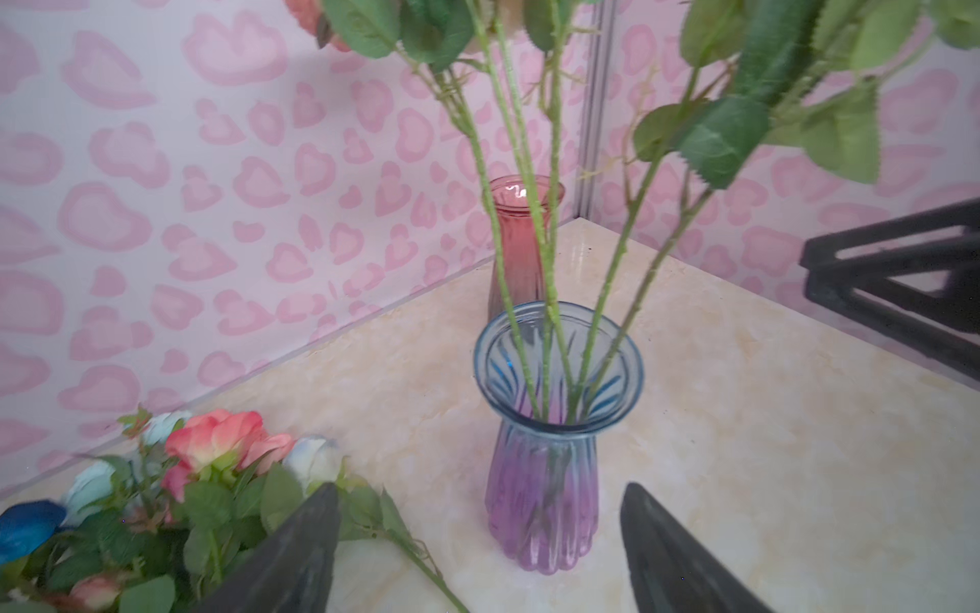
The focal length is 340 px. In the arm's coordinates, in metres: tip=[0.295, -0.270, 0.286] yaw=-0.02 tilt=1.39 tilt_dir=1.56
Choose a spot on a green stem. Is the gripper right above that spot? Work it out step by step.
Green stem: at (437, 580)
Going straight down, the gripper lands: below the picture
Gap right in the picture ≈ -0.053 m
Gap up in the picture ≈ 0.065 m
Picture right, in the arm's axes = (cos(yaw), sin(yaw)) = (cos(-0.02), sin(-0.02)) = (1.000, -0.020)
Picture up, in the arm's axes = (-sin(yaw), cos(yaw)) = (0.020, 1.000)
Move = gap right × picture right + gap up × picture up = -0.053 × (1.000, -0.020) + 0.065 × (0.020, 1.000) = (-0.052, 0.066) m
Goal = tip + move = (0.295, -0.270) + (-0.052, 0.066) = (0.243, -0.204) m
Length of the move = √((-0.052)² + 0.066²) = 0.084 m
Lined up (within 0.02 m)? 0.084 ≥ 0.02, so no
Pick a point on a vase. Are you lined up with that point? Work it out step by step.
Vase: at (542, 484)
Going straight down, the gripper lands: below the picture
Gap right in the picture ≈ 0.038 m
Gap up in the picture ≈ 0.078 m
Picture right, in the arm's axes = (cos(yaw), sin(yaw)) = (cos(-0.02), sin(-0.02)) = (1.000, -0.020)
Picture up, in the arm's axes = (-sin(yaw), cos(yaw)) = (0.020, 1.000)
Move = gap right × picture right + gap up × picture up = 0.038 × (1.000, -0.020) + 0.078 × (0.020, 1.000) = (0.040, 0.077) m
Goal = tip + move = (0.295, -0.270) + (0.040, 0.077) = (0.335, -0.193) m
Length of the move = √(0.040² + 0.077²) = 0.087 m
Lined up (within 0.02 m)? 0.087 ≥ 0.02, so no
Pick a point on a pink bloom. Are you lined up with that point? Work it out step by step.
Pink bloom: at (219, 435)
Going straight down, the gripper lands: below the picture
Gap right in the picture ≈ -0.272 m
Gap up in the picture ≈ 0.164 m
Picture right, in the arm's axes = (cos(yaw), sin(yaw)) = (cos(-0.02), sin(-0.02)) = (1.000, -0.020)
Picture up, in the arm's axes = (-sin(yaw), cos(yaw)) = (0.020, 1.000)
Move = gap right × picture right + gap up × picture up = -0.272 × (1.000, -0.020) + 0.164 × (0.020, 1.000) = (-0.269, 0.169) m
Goal = tip + move = (0.295, -0.270) + (-0.269, 0.169) = (0.026, -0.101) m
Length of the move = √((-0.269)² + 0.169²) = 0.318 m
Lined up (within 0.02 m)? 0.318 ≥ 0.02, so no
